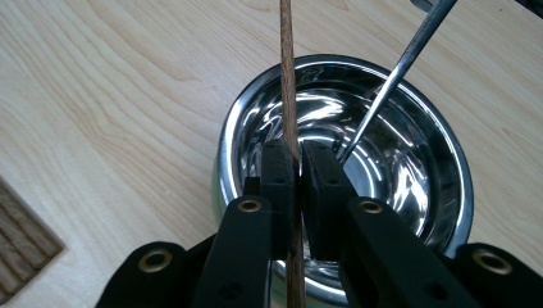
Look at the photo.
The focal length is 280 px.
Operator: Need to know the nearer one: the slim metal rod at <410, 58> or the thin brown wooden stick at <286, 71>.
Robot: Pretty sure it's the thin brown wooden stick.
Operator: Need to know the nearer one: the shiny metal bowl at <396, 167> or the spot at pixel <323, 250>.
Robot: Pretty sure it's the spot at pixel <323, 250>.
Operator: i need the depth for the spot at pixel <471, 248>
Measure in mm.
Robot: 61 mm, roughly.
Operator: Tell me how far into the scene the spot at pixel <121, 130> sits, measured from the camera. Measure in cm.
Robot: 18.7 cm or so.
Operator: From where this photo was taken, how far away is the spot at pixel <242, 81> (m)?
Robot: It's about 0.216 m away.
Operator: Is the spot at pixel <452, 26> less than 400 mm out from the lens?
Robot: yep
